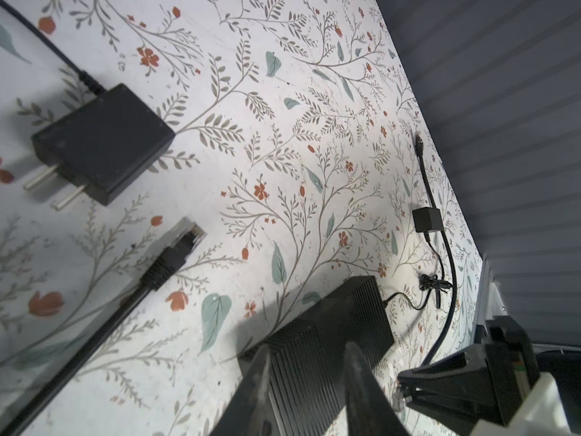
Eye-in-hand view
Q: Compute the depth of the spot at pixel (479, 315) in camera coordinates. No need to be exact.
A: roughly 47 cm
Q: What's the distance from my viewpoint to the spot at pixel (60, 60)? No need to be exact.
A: roughly 14 cm
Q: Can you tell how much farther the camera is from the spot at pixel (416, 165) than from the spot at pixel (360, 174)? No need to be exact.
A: roughly 12 cm
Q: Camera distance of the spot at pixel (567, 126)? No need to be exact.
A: roughly 41 cm
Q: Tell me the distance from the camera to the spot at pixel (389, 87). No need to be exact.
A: roughly 43 cm
